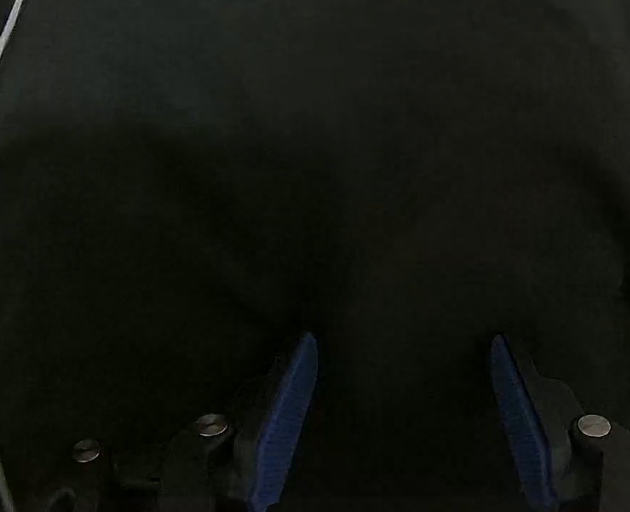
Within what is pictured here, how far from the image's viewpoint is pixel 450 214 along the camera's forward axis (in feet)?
0.459

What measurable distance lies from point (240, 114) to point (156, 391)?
0.084m

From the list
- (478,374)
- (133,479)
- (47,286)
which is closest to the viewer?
(133,479)

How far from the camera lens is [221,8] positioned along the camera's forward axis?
0.134 meters

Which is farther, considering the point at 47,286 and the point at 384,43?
the point at 384,43

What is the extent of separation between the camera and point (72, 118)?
0.121 m

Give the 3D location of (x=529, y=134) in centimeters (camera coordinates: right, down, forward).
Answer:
(7.8, -4.5, 14.7)

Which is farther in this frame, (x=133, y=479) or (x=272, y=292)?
(x=272, y=292)

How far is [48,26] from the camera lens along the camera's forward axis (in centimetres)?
12.3

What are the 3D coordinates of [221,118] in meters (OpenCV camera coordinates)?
(-0.030, -0.041, 0.130)

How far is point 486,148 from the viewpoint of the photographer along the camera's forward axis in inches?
5.69

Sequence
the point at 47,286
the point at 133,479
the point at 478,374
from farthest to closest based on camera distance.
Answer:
the point at 478,374 > the point at 47,286 > the point at 133,479

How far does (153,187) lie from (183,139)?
17 millimetres

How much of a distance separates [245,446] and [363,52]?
12.6cm

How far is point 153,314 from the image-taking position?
0.120m

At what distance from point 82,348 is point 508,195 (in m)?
0.145

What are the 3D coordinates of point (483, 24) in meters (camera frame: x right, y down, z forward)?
(0.064, -0.092, 0.150)

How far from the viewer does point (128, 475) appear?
0.249ft

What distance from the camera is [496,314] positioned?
0.453 ft

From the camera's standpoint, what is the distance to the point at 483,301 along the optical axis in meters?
0.138

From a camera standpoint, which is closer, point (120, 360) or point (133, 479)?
point (133, 479)

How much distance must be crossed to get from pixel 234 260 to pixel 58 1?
0.386ft
